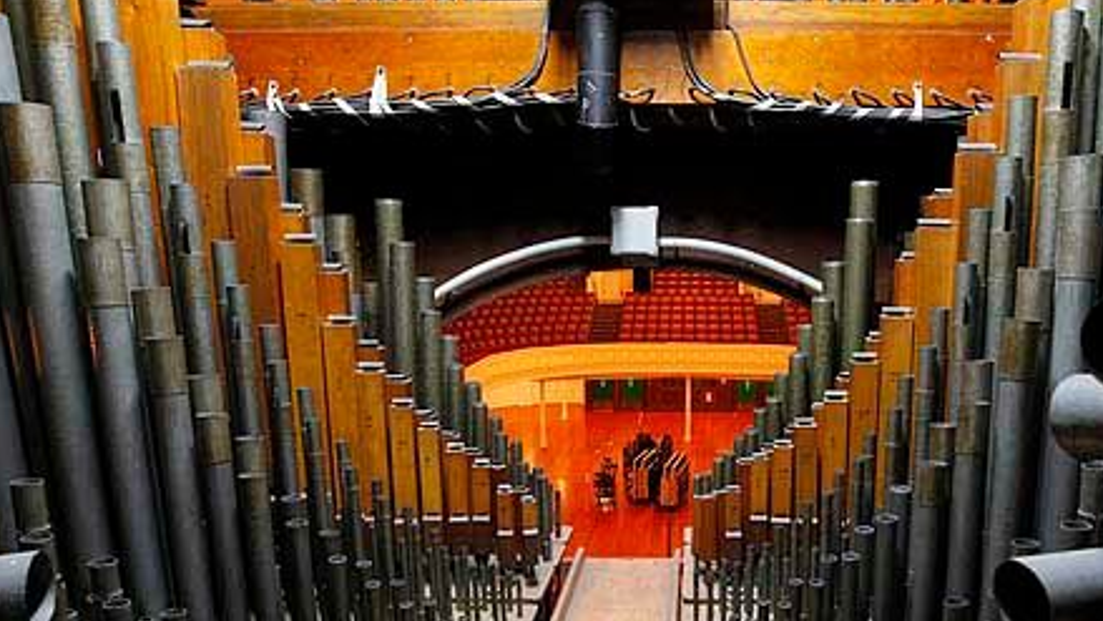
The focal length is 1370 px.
Prompt: For my depth test, please say which of the point at x=31, y=46 and the point at x=287, y=252 is the farther object.
Response: the point at x=287, y=252

Prompt: Report the depth value at the gray metal pipe located at x=56, y=330.
Response: 11.8 feet

Prompt: How far is the gray metal pipe located at x=56, y=330 away from the point at x=31, y=46?
Response: 2.5 feet

Prompt: Camera distance of the point at x=302, y=443?
Response: 13.8 feet

Prompt: Calculate the distance from the point at x=302, y=443 to the point at x=287, y=252.
Response: 2.0 feet

Prompt: How far back from the lens is the point at x=139, y=6?
Response: 13.3 feet

